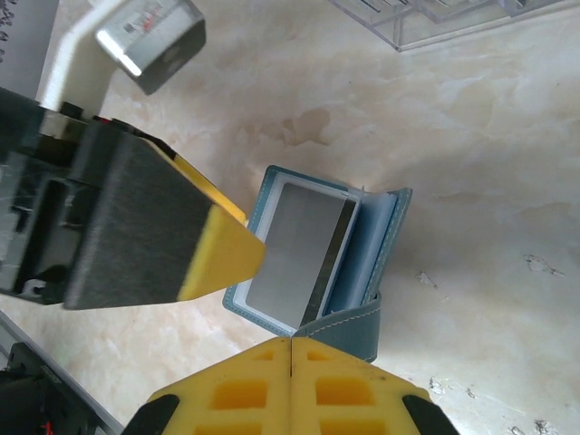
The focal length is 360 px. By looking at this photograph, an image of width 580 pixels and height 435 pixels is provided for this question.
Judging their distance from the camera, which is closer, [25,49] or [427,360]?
[427,360]

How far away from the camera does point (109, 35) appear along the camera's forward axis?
0.142 m

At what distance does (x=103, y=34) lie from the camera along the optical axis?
0.464 ft

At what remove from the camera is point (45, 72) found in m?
0.545

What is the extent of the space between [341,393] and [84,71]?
0.512 ft

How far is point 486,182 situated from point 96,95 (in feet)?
0.637

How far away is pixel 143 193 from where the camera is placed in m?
0.113

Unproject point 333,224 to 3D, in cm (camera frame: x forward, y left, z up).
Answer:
(21.7, -2.6, -0.2)

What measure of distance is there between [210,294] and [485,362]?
191mm

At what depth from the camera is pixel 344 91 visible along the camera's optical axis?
0.780 feet

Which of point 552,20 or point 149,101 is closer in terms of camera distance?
point 552,20

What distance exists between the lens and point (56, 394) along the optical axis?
368mm

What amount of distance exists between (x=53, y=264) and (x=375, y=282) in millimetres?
149

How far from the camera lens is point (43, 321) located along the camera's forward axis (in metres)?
0.427

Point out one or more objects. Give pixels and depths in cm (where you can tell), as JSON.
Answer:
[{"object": "grey card", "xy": [294, 255], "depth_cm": 22.8}, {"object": "clear tray", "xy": [453, 22]}]

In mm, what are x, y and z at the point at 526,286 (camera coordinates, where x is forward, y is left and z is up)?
(167, -112, -31)

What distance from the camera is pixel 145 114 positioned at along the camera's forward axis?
1.206 ft
